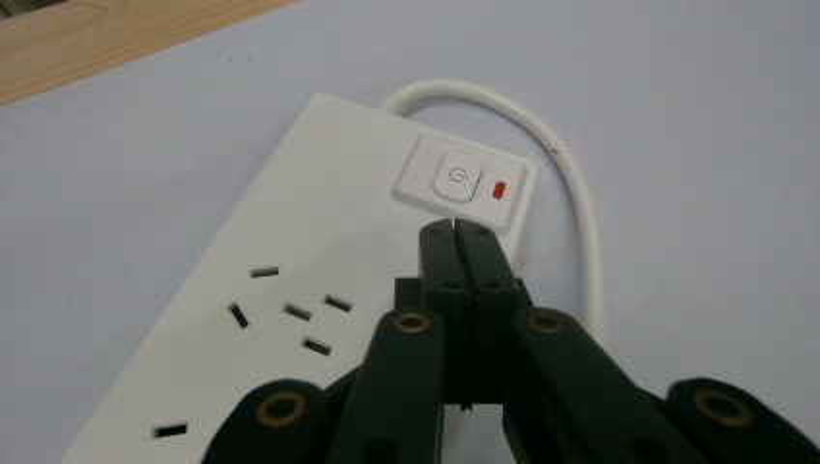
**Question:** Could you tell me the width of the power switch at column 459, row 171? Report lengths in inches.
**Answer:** The power switch at column 459, row 171 is roughly 0.5 inches across.

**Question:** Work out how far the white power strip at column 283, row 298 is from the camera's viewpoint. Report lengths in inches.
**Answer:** The camera sees the white power strip at column 283, row 298 at a depth of 4.6 inches.

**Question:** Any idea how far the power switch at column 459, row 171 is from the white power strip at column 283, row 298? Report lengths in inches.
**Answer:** Between the power switch at column 459, row 171 and the white power strip at column 283, row 298, the distance is 2.6 inches.

